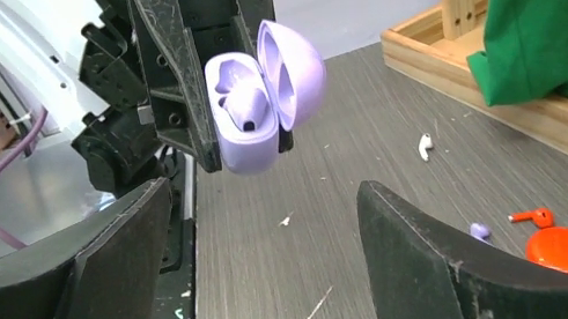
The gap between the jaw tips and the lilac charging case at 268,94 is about 32 mm.
